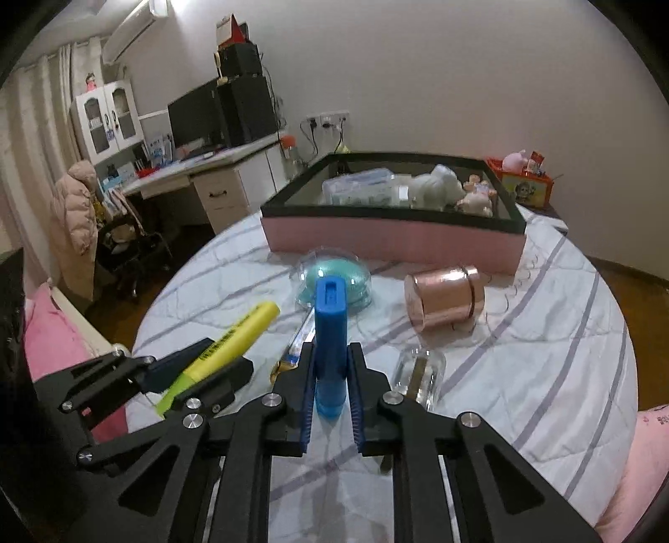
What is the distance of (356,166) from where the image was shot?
0.413 metres

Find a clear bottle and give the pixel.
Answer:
[420,376]

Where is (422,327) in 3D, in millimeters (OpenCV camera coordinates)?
(66, 29, 172)

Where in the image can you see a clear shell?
(355, 277)

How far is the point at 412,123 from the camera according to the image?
41.18 inches

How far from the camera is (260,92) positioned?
1.006m

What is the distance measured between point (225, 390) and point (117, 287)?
224.6cm

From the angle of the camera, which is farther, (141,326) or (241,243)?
(241,243)

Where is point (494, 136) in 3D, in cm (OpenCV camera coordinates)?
(81.8, -74.0, 92.0)

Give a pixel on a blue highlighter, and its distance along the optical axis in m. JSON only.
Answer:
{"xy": [330, 334], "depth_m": 0.089}

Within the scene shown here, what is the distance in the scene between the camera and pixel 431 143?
1.082 metres

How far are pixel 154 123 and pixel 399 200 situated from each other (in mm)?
2279

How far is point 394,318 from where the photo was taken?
198mm

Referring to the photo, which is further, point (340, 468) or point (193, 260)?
point (193, 260)

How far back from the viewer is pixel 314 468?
120mm

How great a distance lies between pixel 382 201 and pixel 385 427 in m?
0.254

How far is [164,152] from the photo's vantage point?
60.53 inches

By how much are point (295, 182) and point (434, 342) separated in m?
0.268

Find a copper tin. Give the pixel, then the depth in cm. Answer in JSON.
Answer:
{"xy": [445, 297], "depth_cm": 16.2}

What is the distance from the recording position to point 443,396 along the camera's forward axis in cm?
14.1

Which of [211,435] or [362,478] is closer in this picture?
[211,435]
